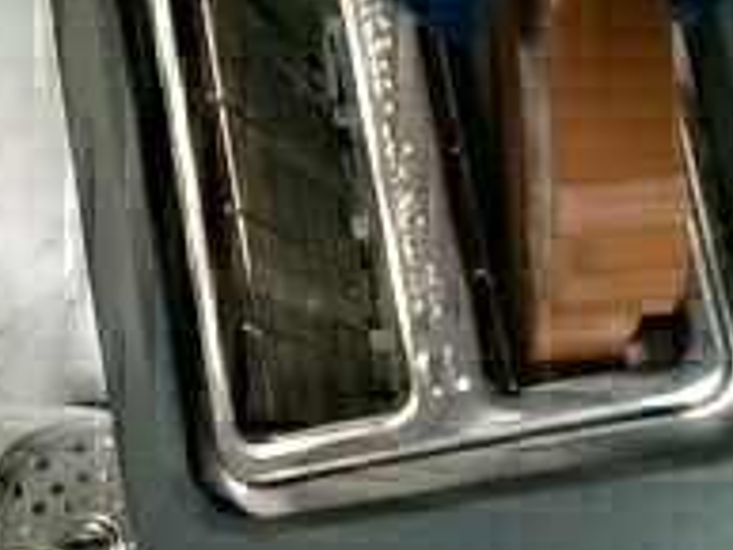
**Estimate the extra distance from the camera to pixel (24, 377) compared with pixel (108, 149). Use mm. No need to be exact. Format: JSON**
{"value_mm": 211}

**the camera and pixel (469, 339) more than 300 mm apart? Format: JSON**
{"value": false}

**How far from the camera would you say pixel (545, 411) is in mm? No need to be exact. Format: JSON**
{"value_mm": 203}

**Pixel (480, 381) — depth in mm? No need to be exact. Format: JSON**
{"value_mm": 207}

